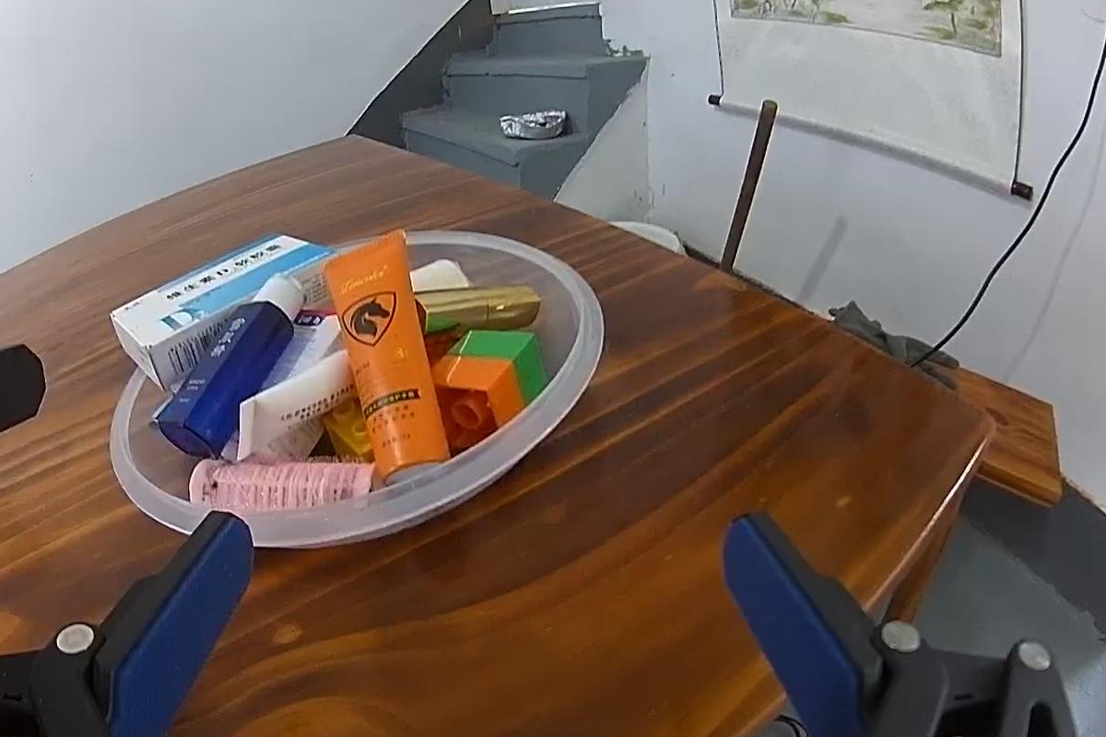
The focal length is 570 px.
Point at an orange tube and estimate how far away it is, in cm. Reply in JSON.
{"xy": [388, 360], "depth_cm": 19.8}
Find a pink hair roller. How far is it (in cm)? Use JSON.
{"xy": [282, 484], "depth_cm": 18.1}
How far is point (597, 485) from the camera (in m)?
0.20
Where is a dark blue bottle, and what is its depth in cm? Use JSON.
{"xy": [234, 369], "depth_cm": 20.7}
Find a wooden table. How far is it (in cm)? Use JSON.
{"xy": [682, 462], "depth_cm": 20.1}
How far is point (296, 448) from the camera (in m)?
0.21
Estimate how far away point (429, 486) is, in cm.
16.2
